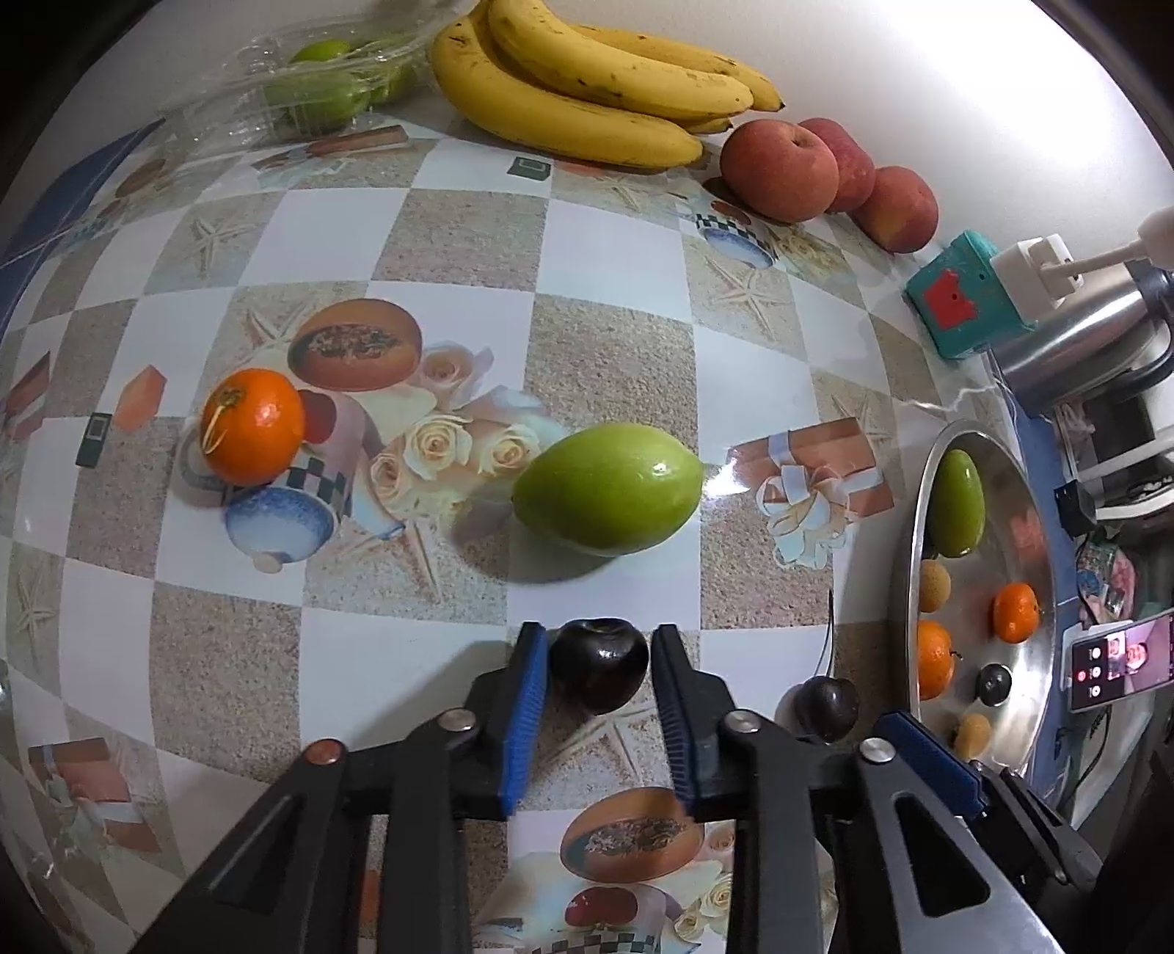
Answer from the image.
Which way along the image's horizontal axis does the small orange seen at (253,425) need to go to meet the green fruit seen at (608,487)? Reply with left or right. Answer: right
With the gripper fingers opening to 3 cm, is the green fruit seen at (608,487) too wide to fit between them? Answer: yes
